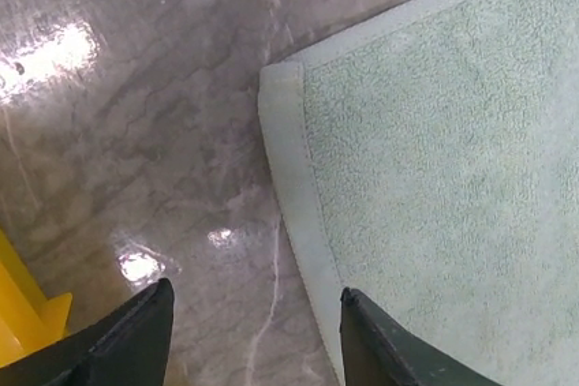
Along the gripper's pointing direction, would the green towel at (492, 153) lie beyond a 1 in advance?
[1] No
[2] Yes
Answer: [2] Yes
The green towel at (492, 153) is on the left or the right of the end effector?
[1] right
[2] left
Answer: [1] right
